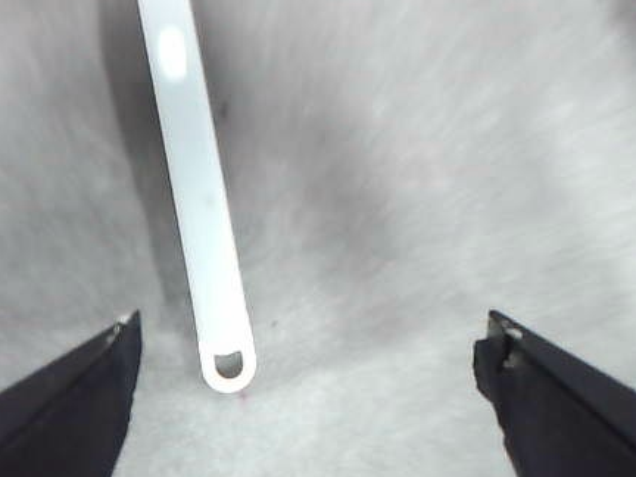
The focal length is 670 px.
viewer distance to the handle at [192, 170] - 25 cm
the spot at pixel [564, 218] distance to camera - 30 cm
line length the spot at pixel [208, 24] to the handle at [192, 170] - 7 cm
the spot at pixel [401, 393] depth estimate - 27 cm
